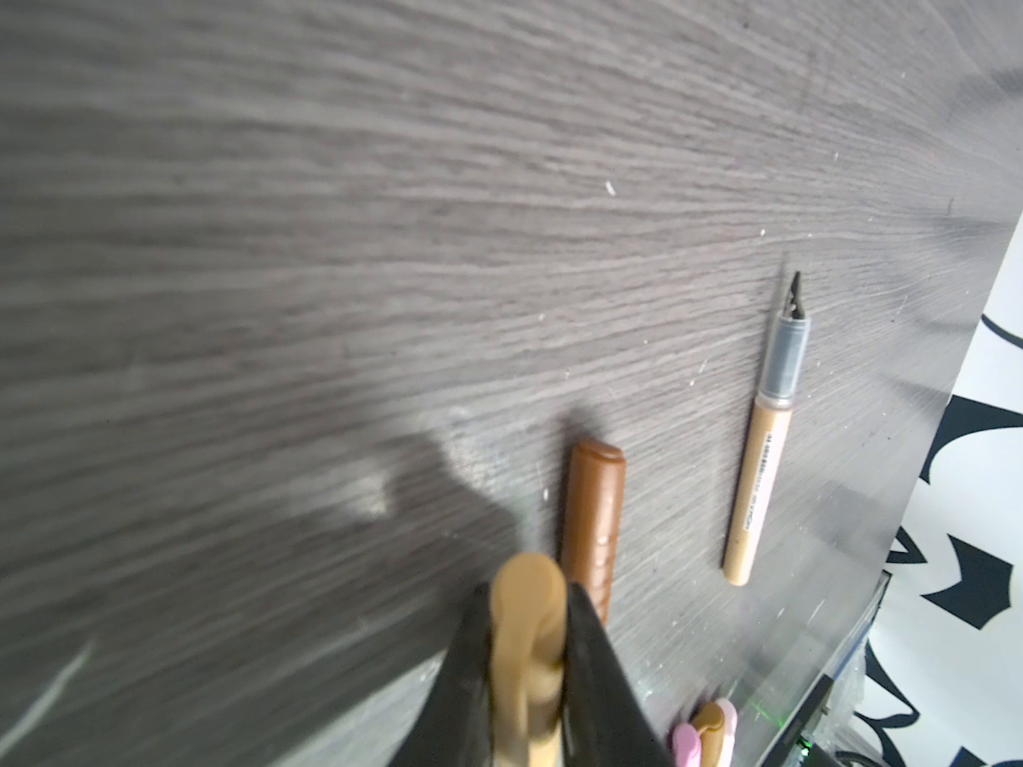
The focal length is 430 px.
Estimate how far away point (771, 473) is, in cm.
15.7
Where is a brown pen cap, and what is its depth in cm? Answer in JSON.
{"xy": [594, 512], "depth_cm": 9.4}
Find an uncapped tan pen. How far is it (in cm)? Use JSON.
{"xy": [761, 464], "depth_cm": 15.5}
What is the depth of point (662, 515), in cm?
13.7
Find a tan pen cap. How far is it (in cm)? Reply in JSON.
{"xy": [527, 637], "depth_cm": 7.4}
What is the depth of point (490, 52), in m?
0.06
